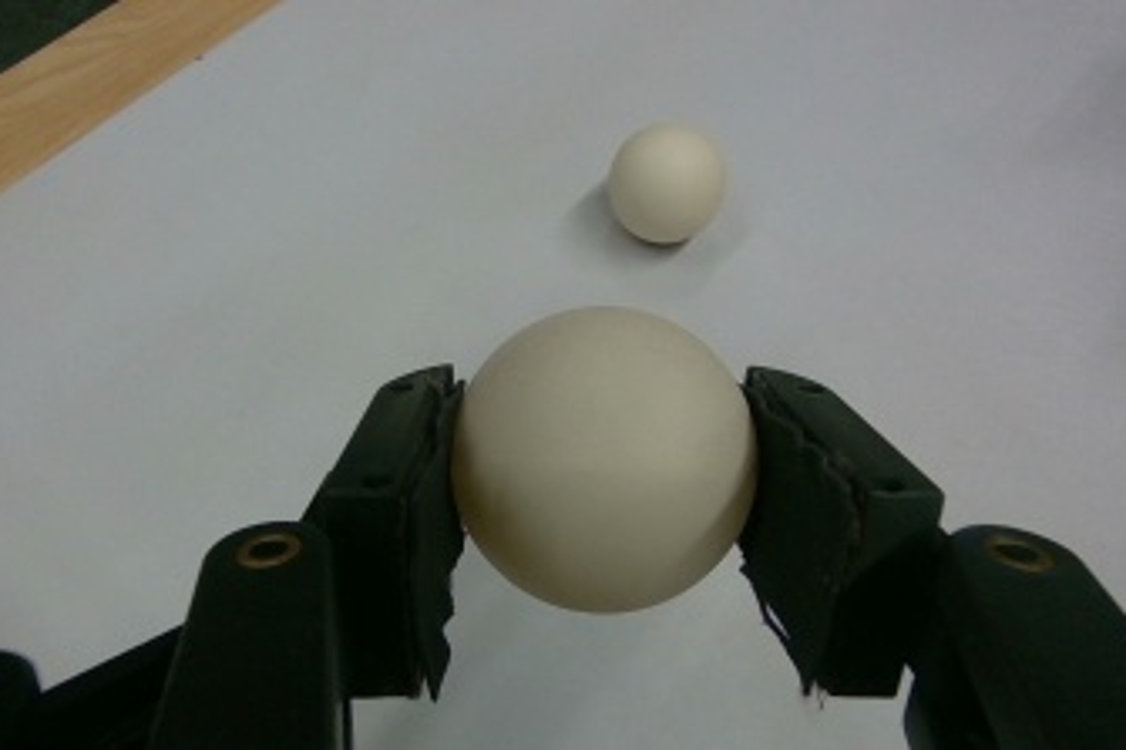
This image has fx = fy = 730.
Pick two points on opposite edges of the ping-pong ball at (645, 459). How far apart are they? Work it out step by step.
True size ≈ 3.7 cm
Endpoints: (452, 459), (754, 459)
Size in pixels = 754 − 452 = 302 px
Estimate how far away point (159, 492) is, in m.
0.228
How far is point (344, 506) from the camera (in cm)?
7.3
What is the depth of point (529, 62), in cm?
31.3
